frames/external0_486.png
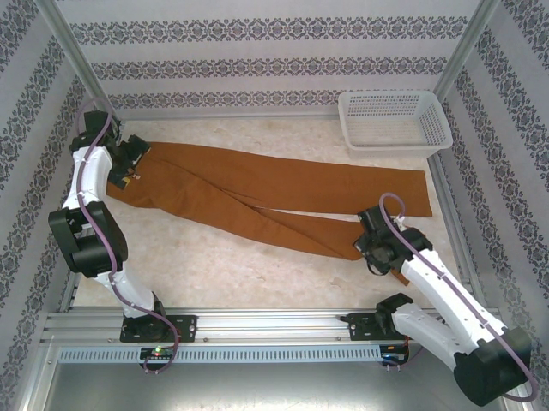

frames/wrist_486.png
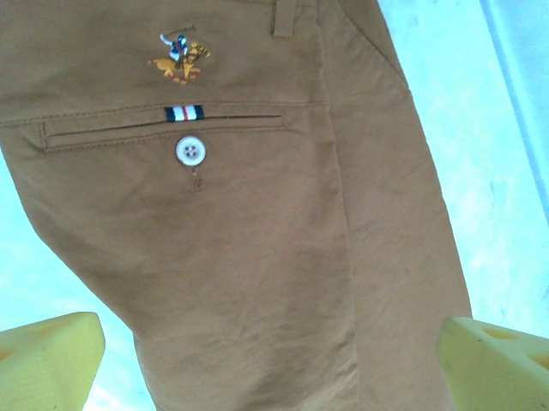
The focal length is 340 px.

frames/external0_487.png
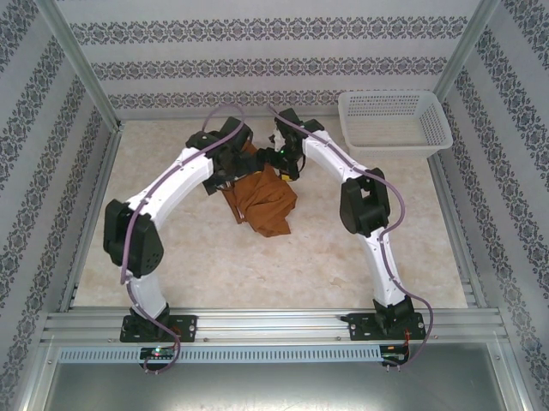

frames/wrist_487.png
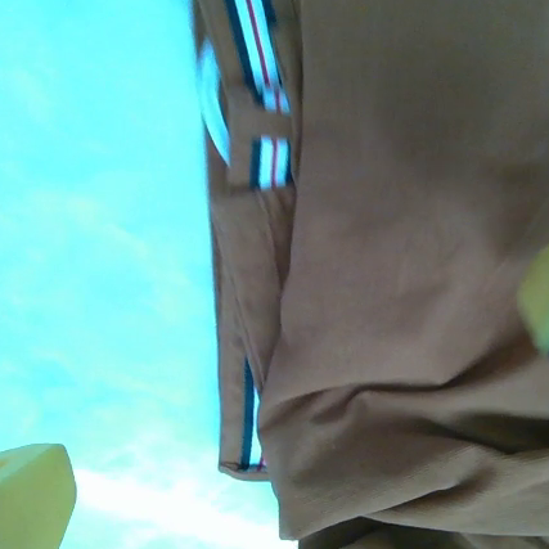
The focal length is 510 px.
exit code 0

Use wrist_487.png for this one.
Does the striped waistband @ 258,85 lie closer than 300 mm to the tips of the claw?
yes
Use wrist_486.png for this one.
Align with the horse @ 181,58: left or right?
Left, I think.
